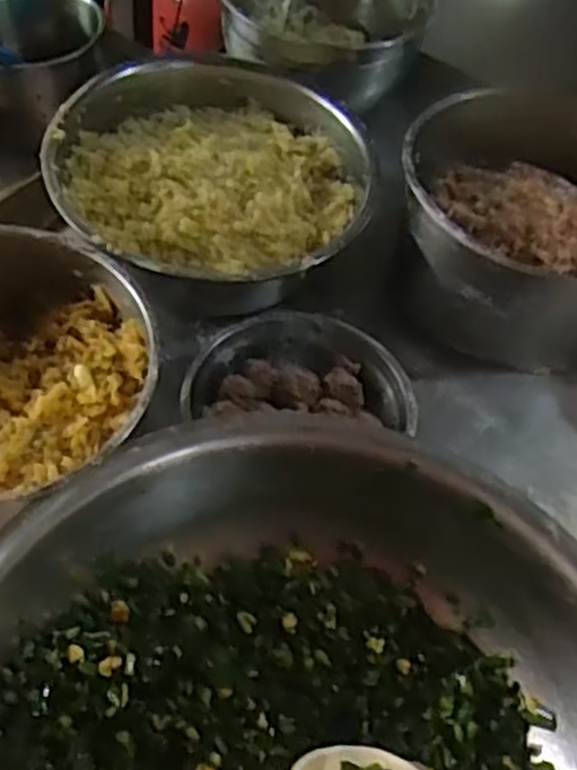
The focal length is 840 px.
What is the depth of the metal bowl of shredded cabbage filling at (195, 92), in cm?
70.8
